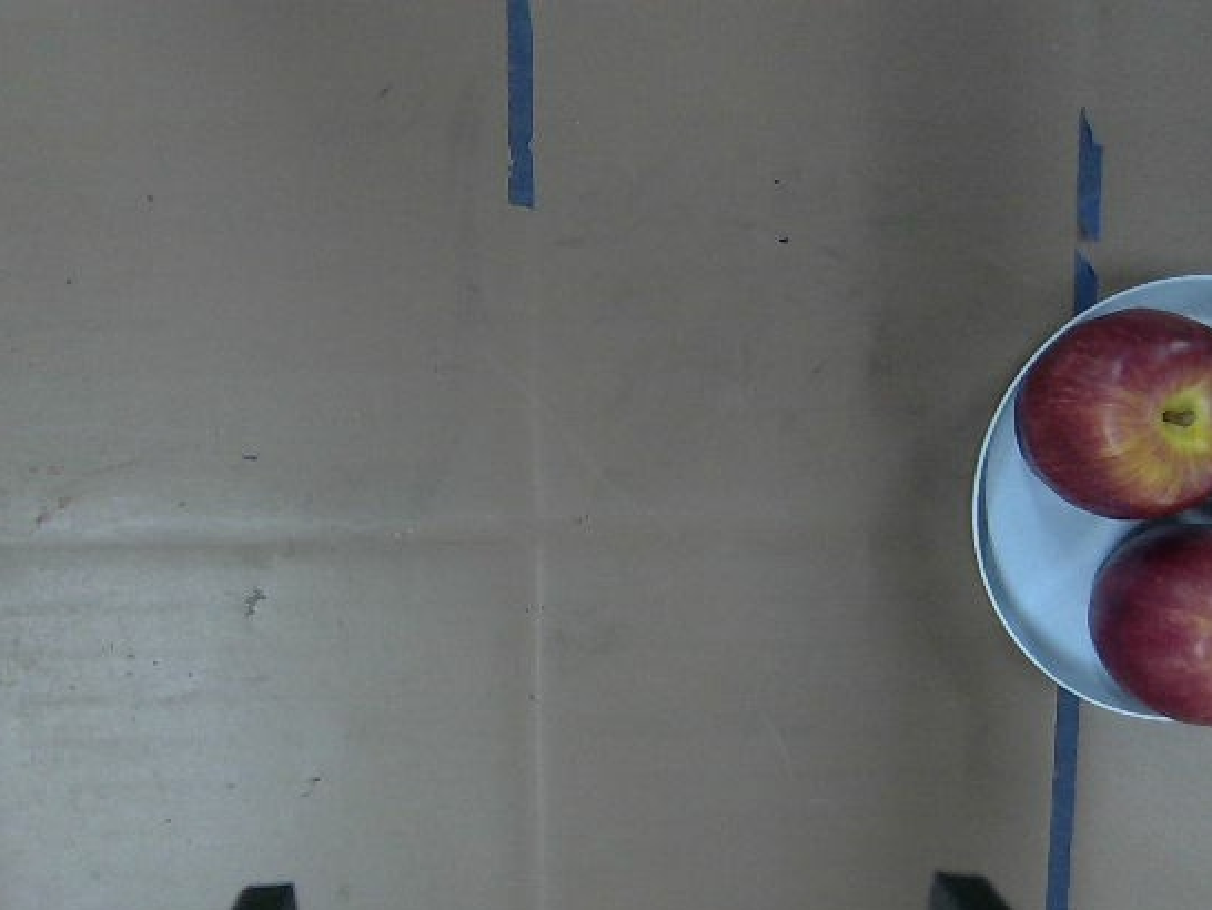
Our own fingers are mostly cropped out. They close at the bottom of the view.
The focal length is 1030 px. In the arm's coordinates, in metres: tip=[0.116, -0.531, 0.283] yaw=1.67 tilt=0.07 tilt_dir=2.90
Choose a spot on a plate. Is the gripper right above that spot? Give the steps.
Plate: at (1042, 549)
Where the gripper would land: (550, 645)
Offset right in the picture ≈ 0.207 m
Offset up in the picture ≈ 0.036 m
Picture right, in the arm's axes = (cos(yaw), sin(yaw)) = (cos(1.67), sin(1.67)) = (-0.099, 0.995)
Picture up, in the arm's axes = (-sin(yaw), cos(yaw)) = (-0.995, -0.099)
Move = offset right × picture right + offset up × picture up = 0.207 × (-0.099, 0.995) + 0.036 × (-0.995, -0.099) = (-0.056, 0.202) m
Target = tip + move = (0.116, -0.531) + (-0.056, 0.202) = (0.060, -0.329) m
Length of the move = √((-0.056)² + 0.202²) = 0.210 m
Lined up (within 0.02 m)? 0.210 ≥ 0.02, so no
